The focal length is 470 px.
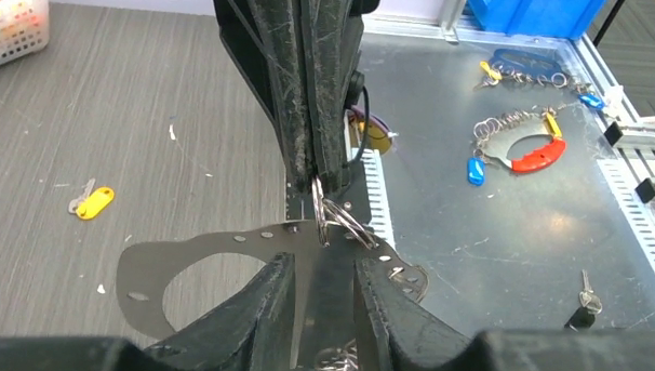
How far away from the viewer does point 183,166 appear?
1.947 ft

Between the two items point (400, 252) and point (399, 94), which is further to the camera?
point (399, 94)

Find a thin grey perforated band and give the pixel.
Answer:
(141, 279)

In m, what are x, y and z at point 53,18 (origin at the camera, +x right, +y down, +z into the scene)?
(-0.435, -0.264, 0.749)

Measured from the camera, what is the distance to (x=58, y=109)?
2.055 feet

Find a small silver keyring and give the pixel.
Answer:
[337,220]

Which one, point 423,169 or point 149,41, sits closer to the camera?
point 423,169

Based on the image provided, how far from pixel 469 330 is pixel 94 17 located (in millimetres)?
731

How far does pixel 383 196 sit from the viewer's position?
0.603 m

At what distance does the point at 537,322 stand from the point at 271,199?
1.115ft

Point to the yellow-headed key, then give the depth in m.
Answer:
[92, 203], 0.537 m

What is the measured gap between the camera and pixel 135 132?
0.618 meters

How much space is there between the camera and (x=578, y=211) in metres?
0.629

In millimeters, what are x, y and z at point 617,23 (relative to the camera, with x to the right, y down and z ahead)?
(1720, -959, 2777)

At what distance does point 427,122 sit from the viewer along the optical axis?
27.76 inches

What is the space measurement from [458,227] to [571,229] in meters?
0.156

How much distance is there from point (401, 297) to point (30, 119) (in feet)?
2.154

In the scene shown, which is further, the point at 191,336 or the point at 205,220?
the point at 205,220

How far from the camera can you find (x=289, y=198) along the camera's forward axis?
58.2 cm

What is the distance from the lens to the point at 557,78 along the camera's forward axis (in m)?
0.820
